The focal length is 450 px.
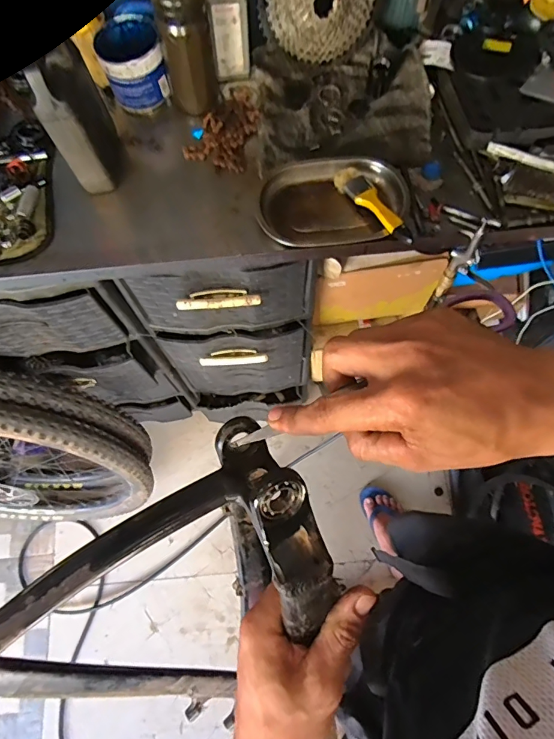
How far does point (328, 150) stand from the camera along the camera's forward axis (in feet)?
2.373

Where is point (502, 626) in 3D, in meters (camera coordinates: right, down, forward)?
(0.158, 0.180, 0.307)

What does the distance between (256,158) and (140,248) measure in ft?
0.771

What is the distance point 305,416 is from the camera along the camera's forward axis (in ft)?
0.883

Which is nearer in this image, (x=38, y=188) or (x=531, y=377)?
(x=531, y=377)

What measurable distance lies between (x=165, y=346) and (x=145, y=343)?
44 mm

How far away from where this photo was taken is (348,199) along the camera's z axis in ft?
2.249

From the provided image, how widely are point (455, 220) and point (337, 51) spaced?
1.196 ft

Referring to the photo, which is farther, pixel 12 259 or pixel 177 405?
pixel 177 405

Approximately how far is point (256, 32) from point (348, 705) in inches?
37.29

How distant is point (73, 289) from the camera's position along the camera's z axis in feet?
2.237

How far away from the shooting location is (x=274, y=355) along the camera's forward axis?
0.966 metres

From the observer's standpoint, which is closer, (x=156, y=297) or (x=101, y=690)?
(x=101, y=690)

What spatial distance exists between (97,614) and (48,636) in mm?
177

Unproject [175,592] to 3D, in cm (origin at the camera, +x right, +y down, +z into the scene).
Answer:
(-29.2, 64.7, 127.2)

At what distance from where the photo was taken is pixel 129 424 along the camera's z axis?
1026 mm

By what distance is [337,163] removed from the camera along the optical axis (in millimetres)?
700

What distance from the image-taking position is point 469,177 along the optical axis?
27.32 inches

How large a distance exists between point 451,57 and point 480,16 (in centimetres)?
8.1

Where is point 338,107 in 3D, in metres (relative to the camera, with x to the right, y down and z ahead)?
(0.102, -0.435, 0.756)

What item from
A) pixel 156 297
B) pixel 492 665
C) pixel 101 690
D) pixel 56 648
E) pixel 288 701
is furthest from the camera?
pixel 56 648

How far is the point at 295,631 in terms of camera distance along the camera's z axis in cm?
27.3

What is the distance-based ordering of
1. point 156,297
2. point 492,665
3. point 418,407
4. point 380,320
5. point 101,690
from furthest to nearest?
point 380,320 → point 156,297 → point 101,690 → point 492,665 → point 418,407
